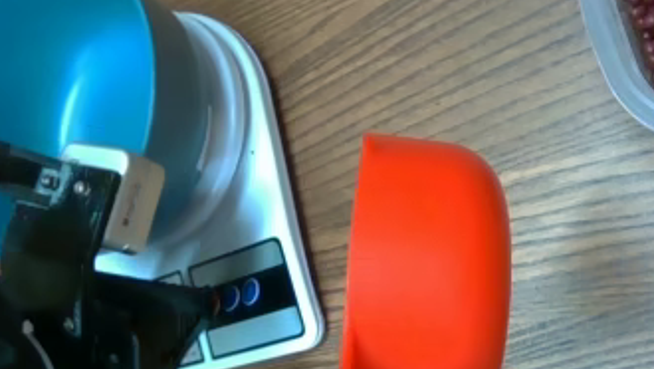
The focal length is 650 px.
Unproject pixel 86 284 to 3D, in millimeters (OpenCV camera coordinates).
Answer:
(-98, 41, 264)

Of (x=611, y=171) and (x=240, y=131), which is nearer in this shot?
(x=611, y=171)

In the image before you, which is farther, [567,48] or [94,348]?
[567,48]

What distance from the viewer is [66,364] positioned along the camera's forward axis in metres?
0.259

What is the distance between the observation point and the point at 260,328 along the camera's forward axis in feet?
1.167

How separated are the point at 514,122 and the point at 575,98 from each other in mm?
30

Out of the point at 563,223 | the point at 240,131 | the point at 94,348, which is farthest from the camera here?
the point at 240,131

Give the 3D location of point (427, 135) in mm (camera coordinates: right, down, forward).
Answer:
(52, -25, 336)

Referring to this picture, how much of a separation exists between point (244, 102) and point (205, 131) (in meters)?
0.036

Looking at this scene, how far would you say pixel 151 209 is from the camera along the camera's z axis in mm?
286

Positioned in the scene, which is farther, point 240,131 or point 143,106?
point 143,106

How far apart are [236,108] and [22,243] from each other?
133mm

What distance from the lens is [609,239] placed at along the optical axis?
0.282 meters

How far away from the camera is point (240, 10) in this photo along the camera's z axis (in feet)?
1.354

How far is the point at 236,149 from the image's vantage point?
1.177 feet

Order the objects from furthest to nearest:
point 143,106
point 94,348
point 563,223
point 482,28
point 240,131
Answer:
point 143,106
point 240,131
point 482,28
point 563,223
point 94,348

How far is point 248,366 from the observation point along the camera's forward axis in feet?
1.236

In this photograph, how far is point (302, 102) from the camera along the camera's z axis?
37.9 cm

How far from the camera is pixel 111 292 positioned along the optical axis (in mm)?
281

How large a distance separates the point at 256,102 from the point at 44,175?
129mm

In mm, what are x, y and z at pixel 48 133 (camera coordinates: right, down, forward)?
(-173, -31, 410)

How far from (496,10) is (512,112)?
0.173 feet

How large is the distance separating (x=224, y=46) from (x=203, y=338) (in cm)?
16.9
